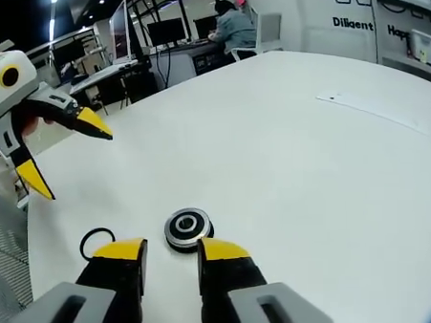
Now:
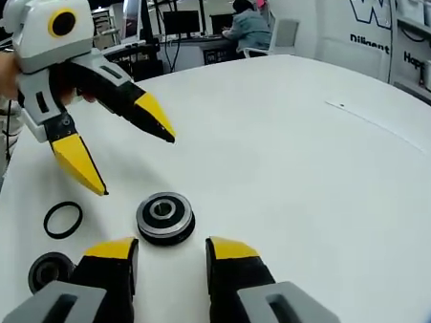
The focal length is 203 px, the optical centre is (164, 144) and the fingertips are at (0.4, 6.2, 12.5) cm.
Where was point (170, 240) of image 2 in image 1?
[193, 248]
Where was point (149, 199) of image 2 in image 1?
[174, 215]
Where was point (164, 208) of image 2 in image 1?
[187, 222]
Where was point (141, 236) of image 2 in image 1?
[169, 247]
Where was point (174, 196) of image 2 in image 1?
[193, 211]
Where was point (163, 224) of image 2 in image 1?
[188, 235]
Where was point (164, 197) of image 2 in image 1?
[186, 213]
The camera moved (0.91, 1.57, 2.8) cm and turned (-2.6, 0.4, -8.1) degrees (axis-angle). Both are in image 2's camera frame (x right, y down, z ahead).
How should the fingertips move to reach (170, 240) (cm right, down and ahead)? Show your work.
Same point in image 1: (193, 248)
Lens distortion: too large to triangulate
Estimated depth ≈ 12.9 cm
Right of the camera ≈ 0.5 cm
Down from the camera ≈ 6.6 cm
Offset = (right, down, depth) - fingertips = (0.5, 6.6, 12.9) - (0.4, 6.2, 12.5) = (0.1, 0.4, 0.4) cm
Would closing now pinch that exact spot? yes
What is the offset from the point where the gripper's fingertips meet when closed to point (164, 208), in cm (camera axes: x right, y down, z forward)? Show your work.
Same point in image 1: (187, 222)
Lens distortion: small
Without the rotation = (187, 222) rotated by (2.6, -0.4, 8.1) degrees = (175, 214)
Parallax in x = 175 - 164 = 11 px
Pixels from centre = 175 - 164 = 11 px
Depth = (focal length * move right - pixels from centre * move ahead) / parallax = (203 * 0.91 - 11 * 2.8) / 11 = (184.73 - 30.8) / 11 = 153.93 / 11 = 14.0 cm
Right of the camera ≈ 0.0 cm
Down from the camera ≈ 4.6 cm
Offset = (right, down, depth) - fingertips = (0.0, 4.6, 14.0) - (0.4, 6.2, 12.5) = (-0.4, -1.6, 1.5) cm
Would closing now pinch that exact spot? maybe
